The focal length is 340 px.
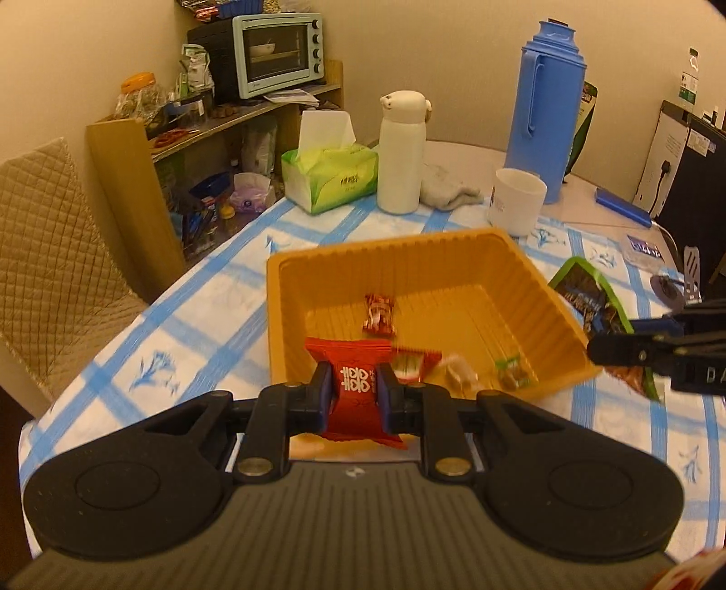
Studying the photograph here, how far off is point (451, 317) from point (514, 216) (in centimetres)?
20.8

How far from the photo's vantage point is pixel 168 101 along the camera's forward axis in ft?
2.696

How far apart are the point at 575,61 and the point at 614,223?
335mm

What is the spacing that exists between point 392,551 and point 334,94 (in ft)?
4.847

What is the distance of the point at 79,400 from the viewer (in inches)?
10.60

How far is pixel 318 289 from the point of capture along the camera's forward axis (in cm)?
36.1

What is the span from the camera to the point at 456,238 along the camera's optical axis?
1.202ft

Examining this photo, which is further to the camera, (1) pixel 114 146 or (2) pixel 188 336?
(1) pixel 114 146

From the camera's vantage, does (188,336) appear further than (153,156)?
No

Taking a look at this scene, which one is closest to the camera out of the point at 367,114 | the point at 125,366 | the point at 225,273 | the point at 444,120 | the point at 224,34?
the point at 125,366

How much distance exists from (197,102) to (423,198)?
0.747 meters

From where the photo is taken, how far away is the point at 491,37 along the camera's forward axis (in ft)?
2.802

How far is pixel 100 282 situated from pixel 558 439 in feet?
3.467

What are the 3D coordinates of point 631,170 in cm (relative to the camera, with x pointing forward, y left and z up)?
(85.5, -99.5, 41.7)

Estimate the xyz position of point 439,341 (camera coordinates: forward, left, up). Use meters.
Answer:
(0.341, -0.088, -0.056)

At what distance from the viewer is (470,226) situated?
50.0 centimetres

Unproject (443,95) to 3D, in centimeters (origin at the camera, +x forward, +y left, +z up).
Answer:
(108.4, -33.0, 70.9)

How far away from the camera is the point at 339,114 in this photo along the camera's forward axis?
47.9 centimetres

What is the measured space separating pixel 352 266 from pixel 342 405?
0.737ft

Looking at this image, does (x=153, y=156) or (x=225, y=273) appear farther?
(x=153, y=156)

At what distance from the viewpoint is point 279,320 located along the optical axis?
0.278 meters

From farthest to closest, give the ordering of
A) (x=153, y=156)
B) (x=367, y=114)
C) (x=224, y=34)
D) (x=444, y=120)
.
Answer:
(x=367, y=114) → (x=444, y=120) → (x=224, y=34) → (x=153, y=156)

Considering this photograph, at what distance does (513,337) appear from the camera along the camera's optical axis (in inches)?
13.39
